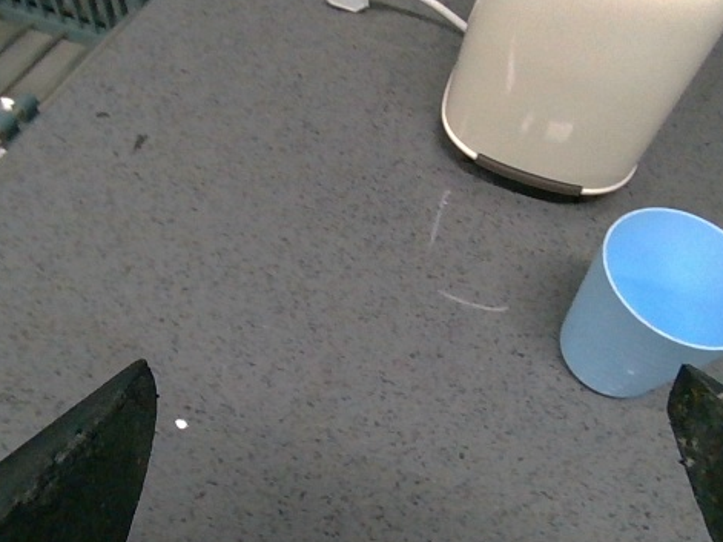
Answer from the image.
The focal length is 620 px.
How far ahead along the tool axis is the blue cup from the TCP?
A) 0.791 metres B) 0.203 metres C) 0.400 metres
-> B
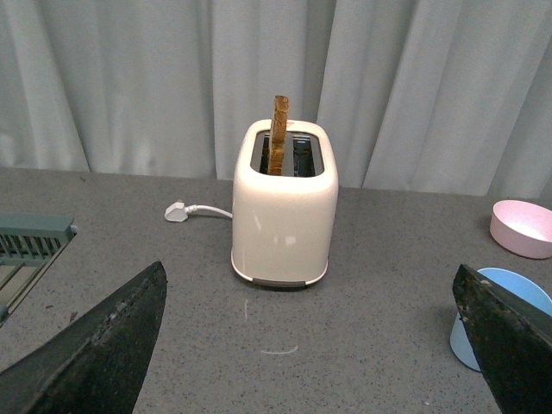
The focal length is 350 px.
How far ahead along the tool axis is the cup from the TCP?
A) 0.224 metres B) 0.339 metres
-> A
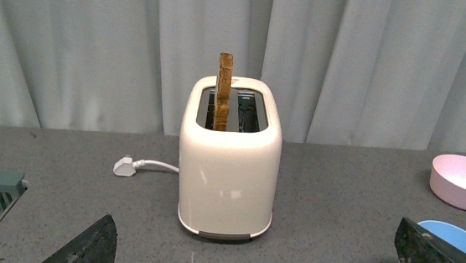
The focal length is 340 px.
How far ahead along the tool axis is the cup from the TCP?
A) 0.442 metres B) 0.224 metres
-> B
